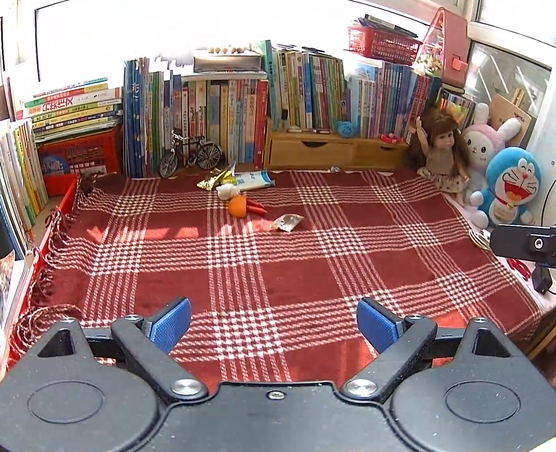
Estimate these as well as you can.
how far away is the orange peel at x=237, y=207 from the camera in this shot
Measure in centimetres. The orange peel at x=237, y=207 sits about 59.0 cm away.
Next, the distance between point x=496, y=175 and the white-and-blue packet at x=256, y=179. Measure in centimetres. It's about 62.0 cm.
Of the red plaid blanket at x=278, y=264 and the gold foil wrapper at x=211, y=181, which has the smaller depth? The red plaid blanket, by the look of it.
